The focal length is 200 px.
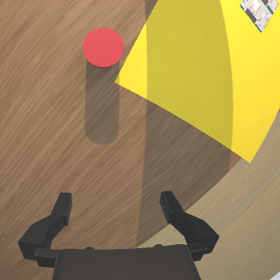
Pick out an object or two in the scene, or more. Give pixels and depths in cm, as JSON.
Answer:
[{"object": "cylinder", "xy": [103, 47], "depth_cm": 16.5}, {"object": "card", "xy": [259, 11], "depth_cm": 22.1}]

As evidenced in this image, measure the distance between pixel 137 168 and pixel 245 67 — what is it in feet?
0.706

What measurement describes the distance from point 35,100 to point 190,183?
0.820ft

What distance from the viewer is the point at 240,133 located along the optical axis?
28.2 centimetres

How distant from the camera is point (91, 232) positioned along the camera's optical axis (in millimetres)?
297

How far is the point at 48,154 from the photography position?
0.784ft

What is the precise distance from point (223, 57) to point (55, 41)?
0.709ft

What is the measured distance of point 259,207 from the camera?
63.73 inches

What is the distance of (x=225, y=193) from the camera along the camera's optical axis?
56.75 inches

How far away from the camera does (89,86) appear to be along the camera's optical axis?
8.69 inches

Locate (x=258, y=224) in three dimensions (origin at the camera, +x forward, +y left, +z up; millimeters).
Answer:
(1728, -1305, -875)

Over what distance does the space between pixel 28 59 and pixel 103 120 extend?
12.0 centimetres

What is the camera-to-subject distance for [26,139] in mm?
227

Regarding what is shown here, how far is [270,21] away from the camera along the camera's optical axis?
230 mm

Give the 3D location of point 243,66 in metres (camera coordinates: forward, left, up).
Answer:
(0.247, -0.154, 0.104)

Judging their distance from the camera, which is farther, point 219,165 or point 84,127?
point 219,165
